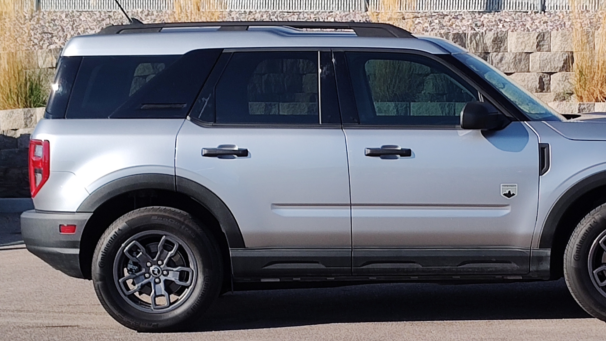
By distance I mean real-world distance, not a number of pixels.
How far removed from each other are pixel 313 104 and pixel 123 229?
1.42 meters

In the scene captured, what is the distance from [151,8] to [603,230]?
16407mm

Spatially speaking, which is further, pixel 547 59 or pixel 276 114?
pixel 547 59

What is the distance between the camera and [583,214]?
7.02 m

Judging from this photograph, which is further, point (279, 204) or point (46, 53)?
point (46, 53)

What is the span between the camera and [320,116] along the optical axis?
703 centimetres

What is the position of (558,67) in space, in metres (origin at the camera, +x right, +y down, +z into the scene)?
(3.32, -1.34, 14.30)

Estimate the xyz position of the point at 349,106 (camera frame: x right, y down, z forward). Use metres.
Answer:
(0.30, -0.41, 7.06)

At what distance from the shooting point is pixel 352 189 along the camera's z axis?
6.90 metres

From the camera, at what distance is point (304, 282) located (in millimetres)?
7105

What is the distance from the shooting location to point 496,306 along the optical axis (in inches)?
302

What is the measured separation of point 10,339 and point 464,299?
313cm

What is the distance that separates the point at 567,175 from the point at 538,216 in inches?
12.1

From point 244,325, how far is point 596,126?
2.61 m

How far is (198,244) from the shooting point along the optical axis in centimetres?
696

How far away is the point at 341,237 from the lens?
6.94 m

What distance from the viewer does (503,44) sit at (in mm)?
14450

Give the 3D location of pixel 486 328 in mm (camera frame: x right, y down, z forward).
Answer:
(1155, 994, 6900)

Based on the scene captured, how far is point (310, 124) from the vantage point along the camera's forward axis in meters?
7.03

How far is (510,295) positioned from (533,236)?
1285mm

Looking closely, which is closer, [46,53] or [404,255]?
[404,255]
